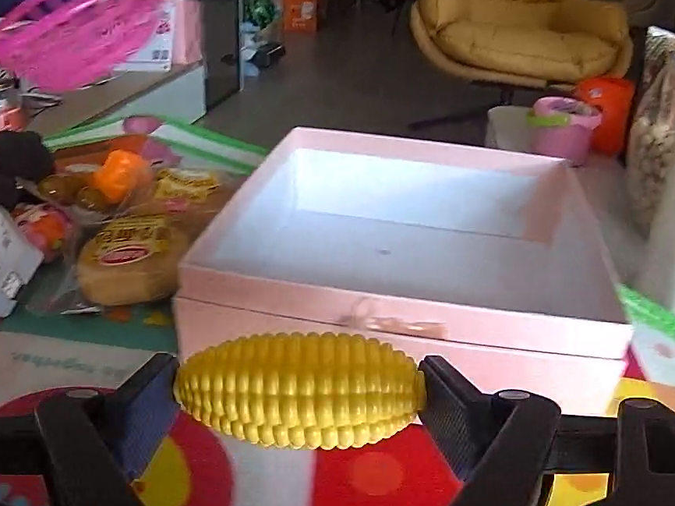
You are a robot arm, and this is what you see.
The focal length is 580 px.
What's the overall length of the yellow toy near (286, 390)? Round it.
Answer:
approximately 2 in
How far does the pink box lie from the point of view of this shot? Round it.
Answer:
approximately 15 in
What distance separates the yellow toy near (286, 390) from the camera? Round it.
Answer:
approximately 4 in
